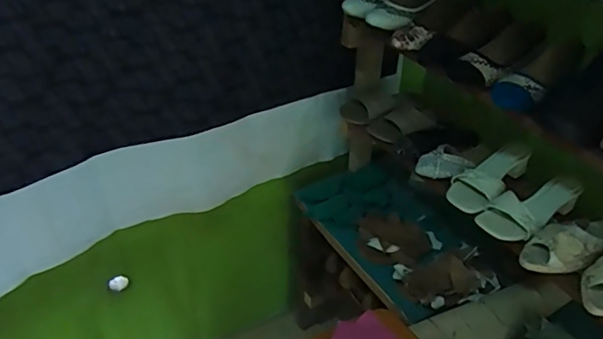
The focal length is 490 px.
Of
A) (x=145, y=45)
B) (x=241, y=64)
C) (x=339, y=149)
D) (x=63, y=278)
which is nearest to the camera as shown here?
(x=145, y=45)

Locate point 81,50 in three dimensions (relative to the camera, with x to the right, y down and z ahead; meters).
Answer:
(-0.408, -0.220, 0.929)

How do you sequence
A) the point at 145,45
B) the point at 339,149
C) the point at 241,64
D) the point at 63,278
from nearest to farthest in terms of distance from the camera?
the point at 145,45 < the point at 241,64 < the point at 63,278 < the point at 339,149

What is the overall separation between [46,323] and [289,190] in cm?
71.4

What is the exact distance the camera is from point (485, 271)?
3.646ft

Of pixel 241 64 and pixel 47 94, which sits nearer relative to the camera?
pixel 47 94

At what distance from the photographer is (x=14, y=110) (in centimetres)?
93.4

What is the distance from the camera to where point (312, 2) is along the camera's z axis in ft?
3.54

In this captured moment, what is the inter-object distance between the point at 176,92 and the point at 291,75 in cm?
27.0

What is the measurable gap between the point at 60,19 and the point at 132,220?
19.76 inches

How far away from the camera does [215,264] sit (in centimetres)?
143.2

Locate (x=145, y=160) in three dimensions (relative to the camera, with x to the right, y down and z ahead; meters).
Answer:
(-0.357, -0.021, 1.139)

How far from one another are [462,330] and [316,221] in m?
0.46

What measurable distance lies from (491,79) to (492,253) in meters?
0.48

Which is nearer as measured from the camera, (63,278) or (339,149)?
(63,278)

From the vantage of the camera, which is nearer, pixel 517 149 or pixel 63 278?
pixel 517 149

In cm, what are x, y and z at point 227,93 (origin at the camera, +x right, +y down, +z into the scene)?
(-16.8, -17.2, 113.4)

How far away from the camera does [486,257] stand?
1133 mm

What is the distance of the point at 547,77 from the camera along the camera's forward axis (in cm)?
83.3

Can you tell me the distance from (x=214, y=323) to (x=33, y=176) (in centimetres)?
77.8

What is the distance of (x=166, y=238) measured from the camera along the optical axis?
4.235ft

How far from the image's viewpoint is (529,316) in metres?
0.95

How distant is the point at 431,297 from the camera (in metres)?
1.06
